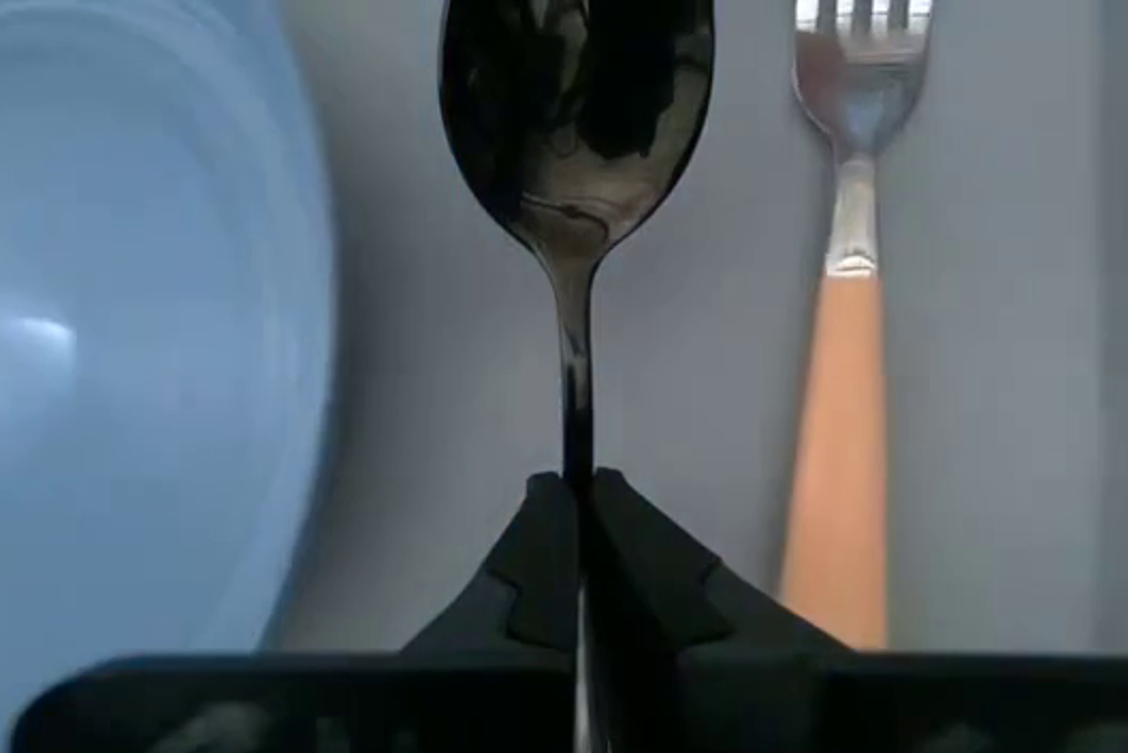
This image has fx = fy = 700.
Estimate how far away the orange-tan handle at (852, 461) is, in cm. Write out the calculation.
True size ≈ 1.6 cm
Edges: (796, 461), (885, 461)
Size in the image = 885 − 796 = 89 px
Distance = focal length × true size / size in the image = 700 × 1.6 / 89 = 12.6 cm
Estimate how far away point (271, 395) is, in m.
0.16
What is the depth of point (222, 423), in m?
0.16
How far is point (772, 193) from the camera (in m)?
0.14
